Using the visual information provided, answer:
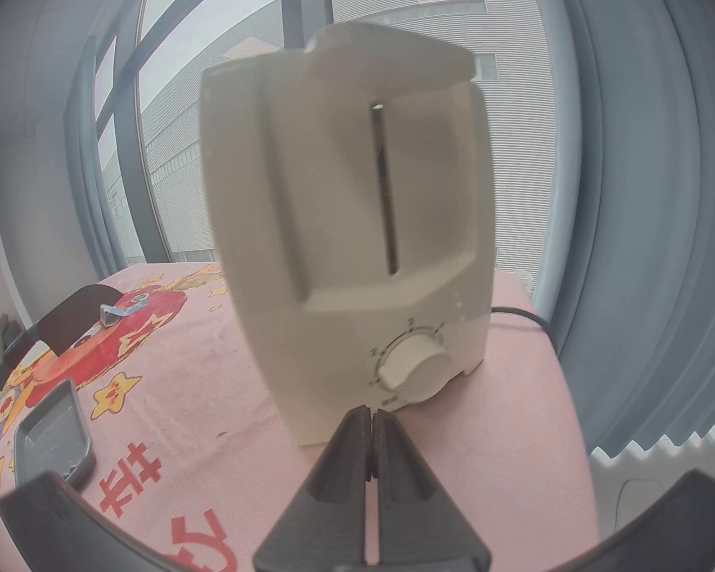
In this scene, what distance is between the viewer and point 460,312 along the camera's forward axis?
0.106 m

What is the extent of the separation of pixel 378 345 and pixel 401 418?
5.9 centimetres

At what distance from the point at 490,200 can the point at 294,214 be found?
85 millimetres

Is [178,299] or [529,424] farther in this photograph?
[178,299]

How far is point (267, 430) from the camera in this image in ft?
0.395

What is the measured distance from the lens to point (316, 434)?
104 millimetres

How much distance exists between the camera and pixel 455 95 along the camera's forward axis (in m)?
0.073

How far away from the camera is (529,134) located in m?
0.375

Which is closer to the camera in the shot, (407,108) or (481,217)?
(407,108)

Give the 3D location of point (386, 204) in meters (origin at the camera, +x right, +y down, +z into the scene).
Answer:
(0.010, -0.029, 0.080)

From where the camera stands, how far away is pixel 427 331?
0.329 feet

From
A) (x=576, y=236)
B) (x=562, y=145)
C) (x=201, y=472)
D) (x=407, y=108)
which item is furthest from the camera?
(x=576, y=236)

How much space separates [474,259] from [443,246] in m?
0.018

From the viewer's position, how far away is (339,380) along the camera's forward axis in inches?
3.67

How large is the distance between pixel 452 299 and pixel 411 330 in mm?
25

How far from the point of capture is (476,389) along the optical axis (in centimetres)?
12.6

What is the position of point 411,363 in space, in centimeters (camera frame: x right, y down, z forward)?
(2.1, 3.1, 8.8)

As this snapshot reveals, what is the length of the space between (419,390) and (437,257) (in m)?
0.058

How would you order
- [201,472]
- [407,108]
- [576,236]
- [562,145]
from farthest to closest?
[576,236] > [562,145] > [201,472] > [407,108]

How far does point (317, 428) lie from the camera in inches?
4.01

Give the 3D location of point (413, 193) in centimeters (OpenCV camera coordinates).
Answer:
(2.0, -3.4, 8.1)

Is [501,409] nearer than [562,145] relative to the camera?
Yes
